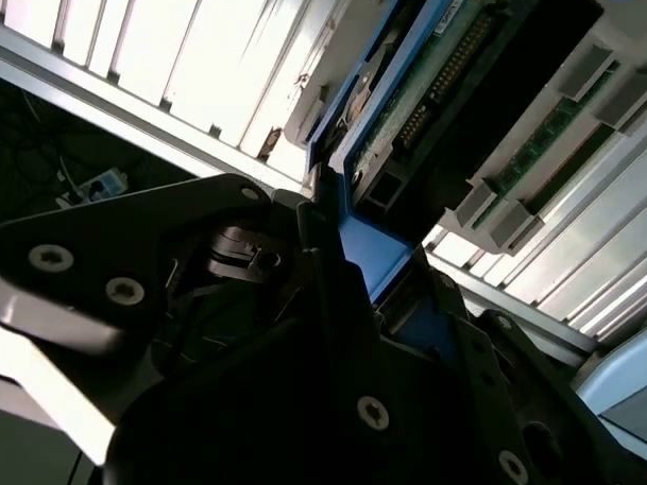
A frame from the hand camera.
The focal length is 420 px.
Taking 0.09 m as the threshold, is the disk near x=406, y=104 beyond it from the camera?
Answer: Yes.
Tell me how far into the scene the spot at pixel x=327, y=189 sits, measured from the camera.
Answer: Approximately 14.2 cm.
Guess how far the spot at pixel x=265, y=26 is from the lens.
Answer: Approximately 27.6 cm.
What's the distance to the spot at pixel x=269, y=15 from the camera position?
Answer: Approximately 27.2 cm.
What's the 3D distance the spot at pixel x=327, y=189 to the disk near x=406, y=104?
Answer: Approximately 3.7 cm.
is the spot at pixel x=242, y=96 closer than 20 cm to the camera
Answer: No.
